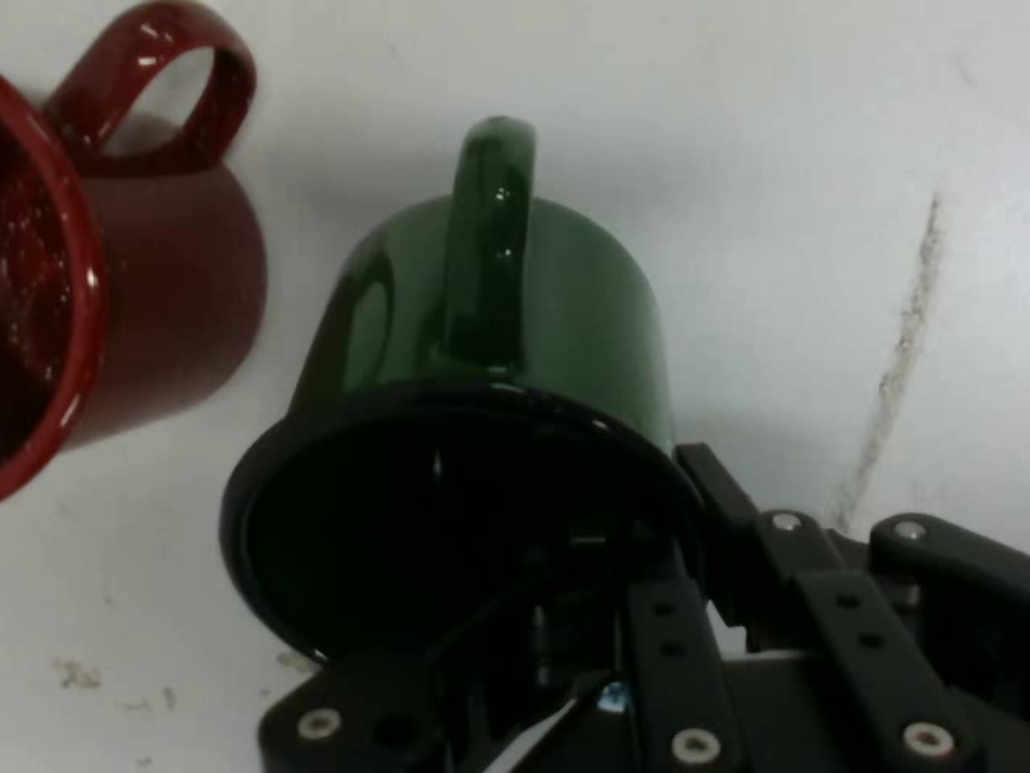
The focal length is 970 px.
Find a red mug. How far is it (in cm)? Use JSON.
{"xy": [134, 253], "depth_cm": 20.0}
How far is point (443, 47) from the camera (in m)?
0.25
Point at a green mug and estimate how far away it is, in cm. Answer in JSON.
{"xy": [517, 363], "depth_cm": 15.3}
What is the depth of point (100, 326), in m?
0.19
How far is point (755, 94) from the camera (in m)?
0.24
